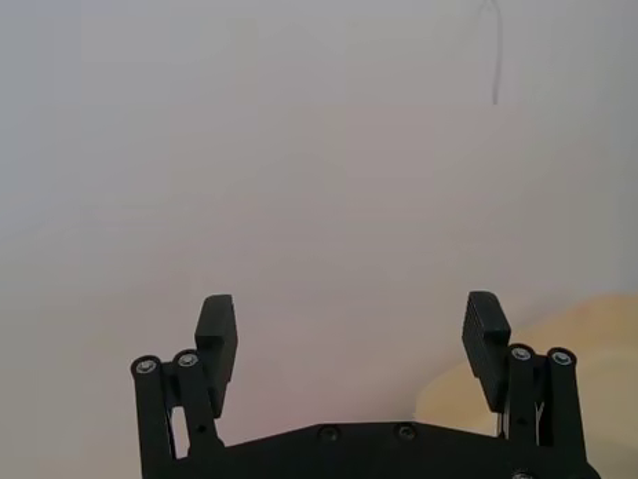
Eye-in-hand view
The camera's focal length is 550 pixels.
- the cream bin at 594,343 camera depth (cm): 62.5
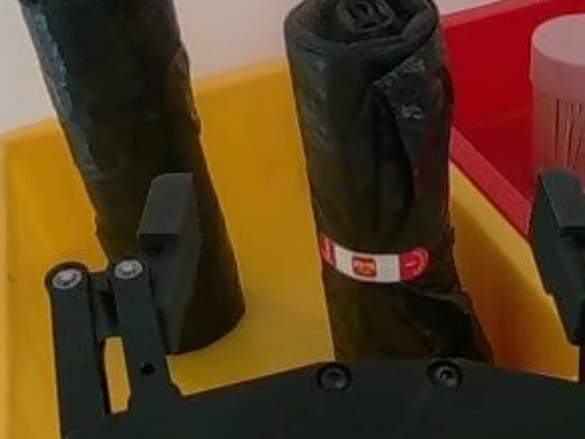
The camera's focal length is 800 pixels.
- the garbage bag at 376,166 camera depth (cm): 20.9
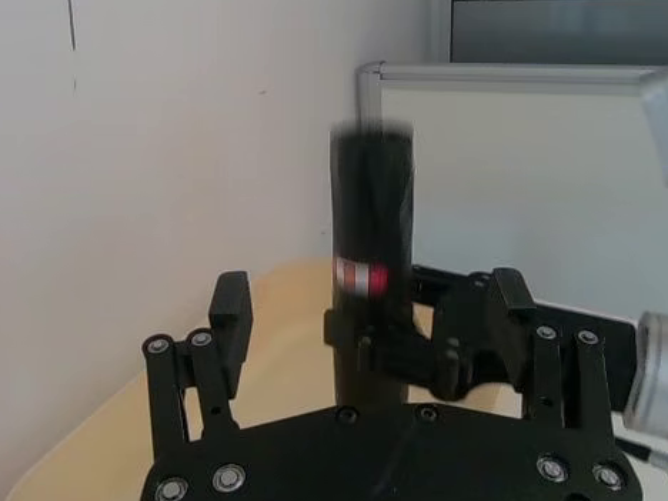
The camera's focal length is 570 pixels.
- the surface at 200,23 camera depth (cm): 51.1
